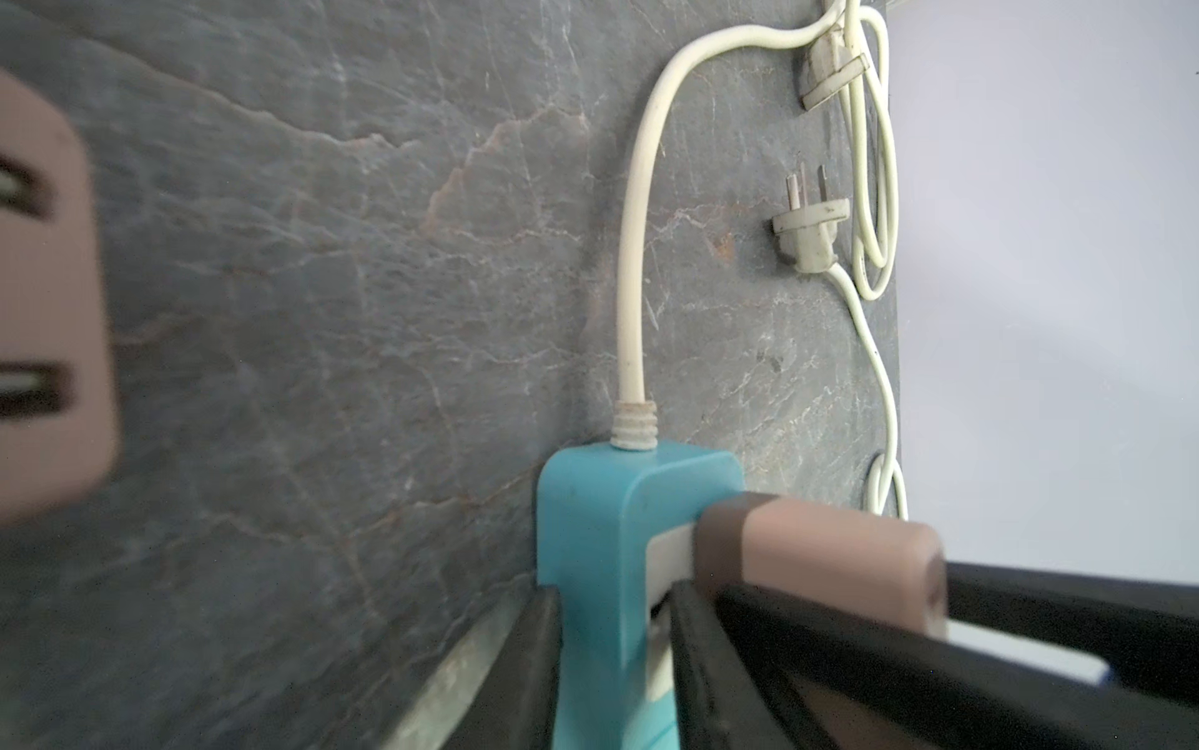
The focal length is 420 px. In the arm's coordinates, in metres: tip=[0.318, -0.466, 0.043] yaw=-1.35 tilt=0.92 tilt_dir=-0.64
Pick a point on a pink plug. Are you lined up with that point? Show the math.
Pink plug: pixel (825, 558)
Going straight down, the gripper lands at: (604, 612)
Gap right in the image ≈ 0.018 m
Gap up in the image ≈ 0.015 m
Image right, in the arm's axes = (cos(yaw), sin(yaw)) = (cos(-1.35), sin(-1.35)) = (0.219, -0.976)
Image up, in the arm's axes = (-sin(yaw), cos(yaw)) = (0.976, 0.219)
Move = gap right * image right + gap up * image up = 0.018 * (0.219, -0.976) + 0.015 * (0.976, 0.219) = (0.019, -0.014) m
New position = tip + move = (0.318, -0.466) + (0.019, -0.014) = (0.337, -0.480) m
Length of the move = sqrt(0.019^2 + (-0.014)^2) = 0.024 m
Lined up (within 0.02 m)? 0.024 >= 0.02, so no
